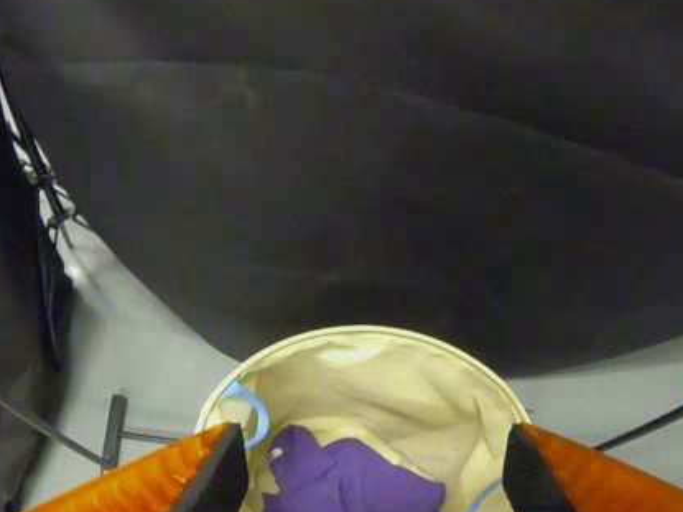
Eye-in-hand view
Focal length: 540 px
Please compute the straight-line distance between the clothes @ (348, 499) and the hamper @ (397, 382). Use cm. Approx. 25.5 cm.
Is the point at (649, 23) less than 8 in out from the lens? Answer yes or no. No.
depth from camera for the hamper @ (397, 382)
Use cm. Approx. 67.9 cm.
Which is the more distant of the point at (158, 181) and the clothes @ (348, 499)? The clothes @ (348, 499).
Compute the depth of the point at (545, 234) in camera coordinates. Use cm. Approx. 61.7 cm.
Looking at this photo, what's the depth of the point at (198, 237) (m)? Approx. 0.708 m.
